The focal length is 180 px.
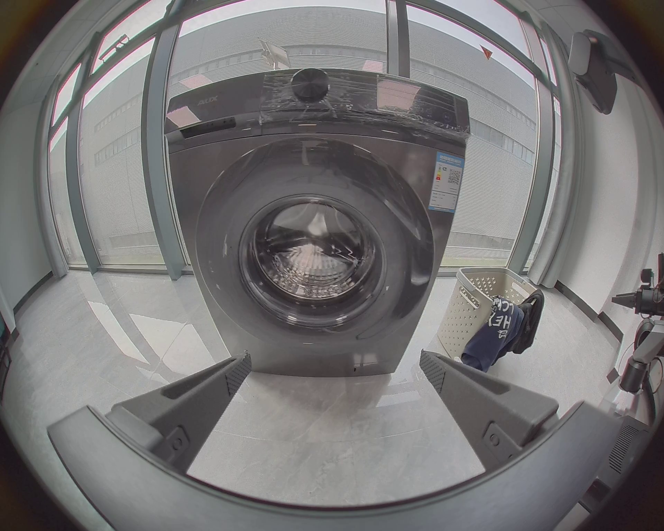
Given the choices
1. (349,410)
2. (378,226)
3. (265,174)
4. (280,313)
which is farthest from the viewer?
(349,410)

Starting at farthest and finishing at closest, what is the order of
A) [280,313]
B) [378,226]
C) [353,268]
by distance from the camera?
[280,313], [353,268], [378,226]

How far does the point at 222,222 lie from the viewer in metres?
0.321

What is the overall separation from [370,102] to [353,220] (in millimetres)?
208

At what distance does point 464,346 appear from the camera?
0.568m

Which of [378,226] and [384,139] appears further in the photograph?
[378,226]

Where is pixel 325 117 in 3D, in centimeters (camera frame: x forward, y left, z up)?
(23.3, 1.0, 23.3)

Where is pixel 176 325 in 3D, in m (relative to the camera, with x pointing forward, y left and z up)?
(0.731, 0.810, -0.315)

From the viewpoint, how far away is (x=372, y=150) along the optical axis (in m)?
0.264

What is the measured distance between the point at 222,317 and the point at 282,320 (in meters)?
0.175

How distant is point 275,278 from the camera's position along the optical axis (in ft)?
1.325

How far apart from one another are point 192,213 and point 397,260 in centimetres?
44.3

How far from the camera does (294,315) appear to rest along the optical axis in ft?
1.452

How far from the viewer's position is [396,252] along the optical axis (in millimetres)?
362

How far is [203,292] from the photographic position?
0.403 metres

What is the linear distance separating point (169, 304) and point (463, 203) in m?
2.091

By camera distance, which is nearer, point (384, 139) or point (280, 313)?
point (384, 139)

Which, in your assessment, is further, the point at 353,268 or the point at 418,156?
the point at 353,268

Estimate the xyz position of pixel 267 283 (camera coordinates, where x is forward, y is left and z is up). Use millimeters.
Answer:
(406, 148, -42)

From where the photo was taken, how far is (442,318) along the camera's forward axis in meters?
0.879

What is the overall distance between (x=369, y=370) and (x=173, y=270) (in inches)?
55.46

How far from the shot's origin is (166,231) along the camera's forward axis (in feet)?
3.143

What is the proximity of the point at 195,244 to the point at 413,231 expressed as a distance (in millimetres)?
446
